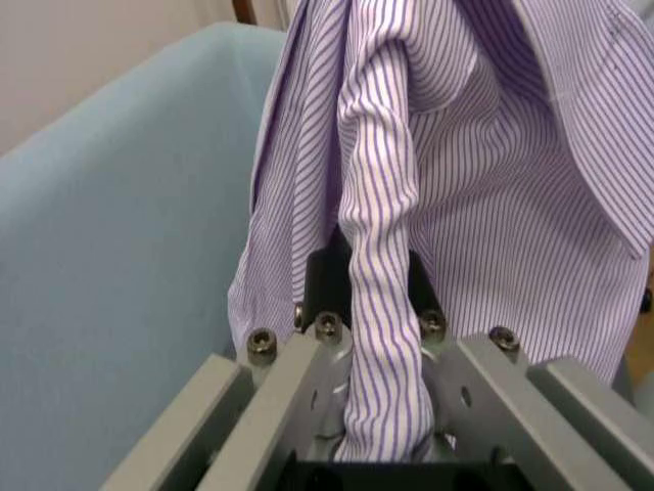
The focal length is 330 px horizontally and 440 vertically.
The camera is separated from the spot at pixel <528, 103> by 14.4 cm.
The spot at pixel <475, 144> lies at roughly 14.8 cm from the camera.
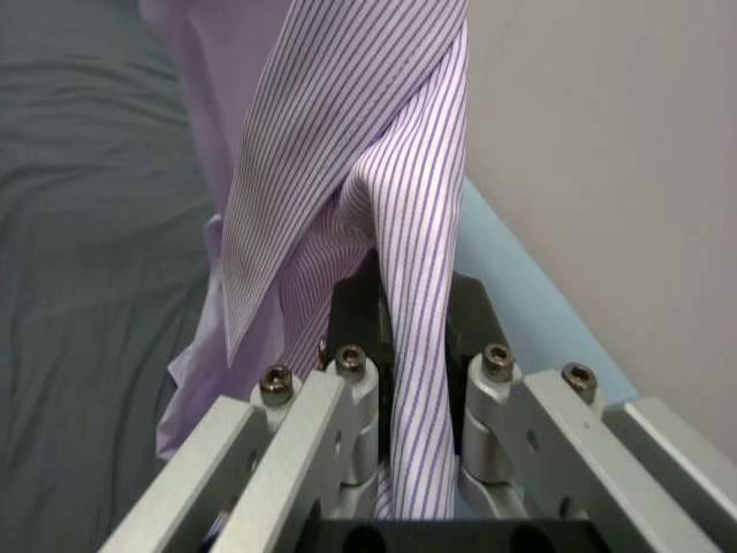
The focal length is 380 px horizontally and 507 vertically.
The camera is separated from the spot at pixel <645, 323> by 57.0 cm.
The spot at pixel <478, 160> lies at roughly 72.3 cm from the camera.
